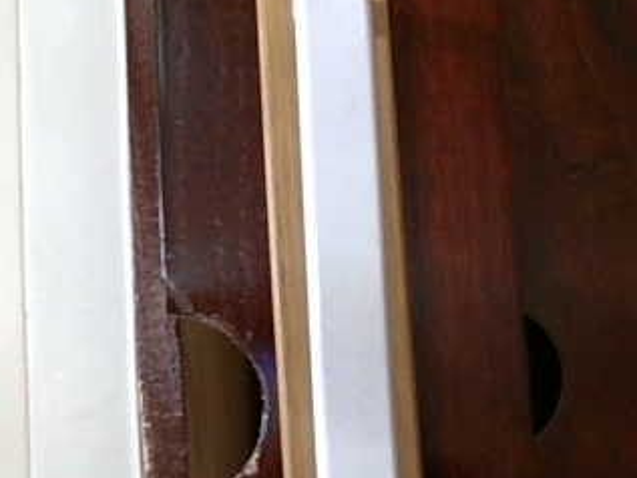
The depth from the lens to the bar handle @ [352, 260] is 15 cm.
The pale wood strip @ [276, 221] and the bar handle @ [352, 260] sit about 3 cm from each other.
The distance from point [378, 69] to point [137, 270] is 9 cm.
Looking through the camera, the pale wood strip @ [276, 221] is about 17 cm away.
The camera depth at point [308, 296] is 15 cm.
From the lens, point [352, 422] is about 14 cm away.
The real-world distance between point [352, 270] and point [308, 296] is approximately 1 cm.
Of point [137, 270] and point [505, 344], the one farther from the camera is point [137, 270].
